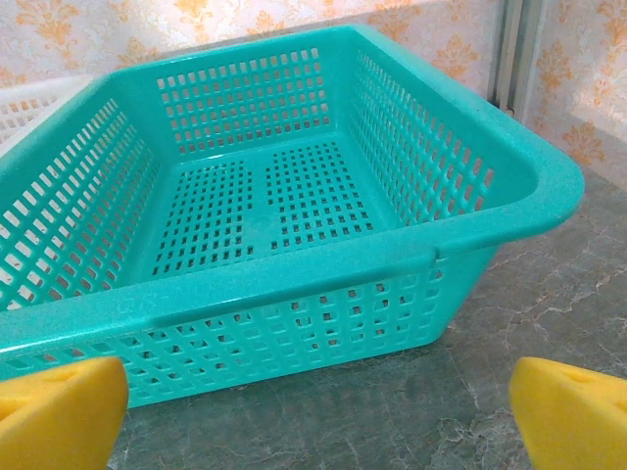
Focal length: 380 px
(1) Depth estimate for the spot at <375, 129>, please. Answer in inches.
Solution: 12.4 in
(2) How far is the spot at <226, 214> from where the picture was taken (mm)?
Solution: 325 mm
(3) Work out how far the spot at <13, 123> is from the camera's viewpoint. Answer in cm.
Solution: 39.1 cm
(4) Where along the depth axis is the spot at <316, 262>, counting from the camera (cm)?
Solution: 11.1 cm
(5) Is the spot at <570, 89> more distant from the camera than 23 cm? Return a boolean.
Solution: true
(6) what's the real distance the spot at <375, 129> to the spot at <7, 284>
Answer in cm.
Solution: 26.1 cm
